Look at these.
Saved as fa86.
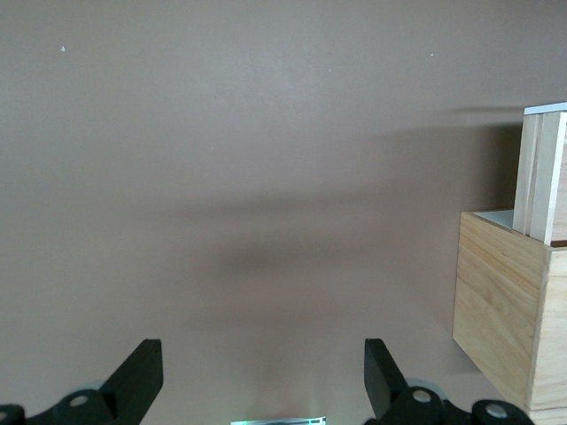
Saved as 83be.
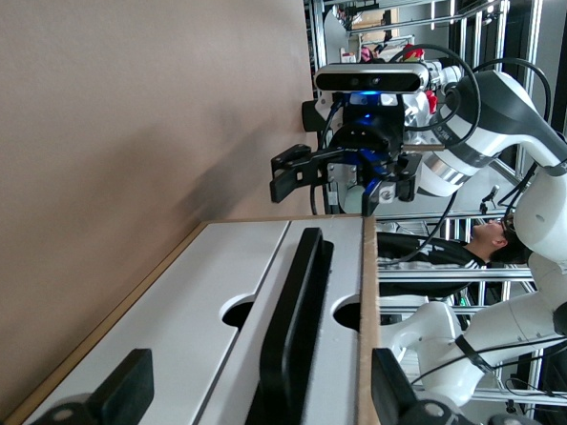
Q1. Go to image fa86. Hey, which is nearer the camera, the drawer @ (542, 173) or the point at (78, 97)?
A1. The drawer @ (542, 173)

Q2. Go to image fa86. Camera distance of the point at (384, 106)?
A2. 21.5 inches

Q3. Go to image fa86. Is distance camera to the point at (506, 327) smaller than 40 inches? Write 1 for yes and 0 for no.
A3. 1

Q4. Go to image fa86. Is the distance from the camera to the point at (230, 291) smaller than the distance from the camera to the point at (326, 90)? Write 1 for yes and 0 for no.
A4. 0

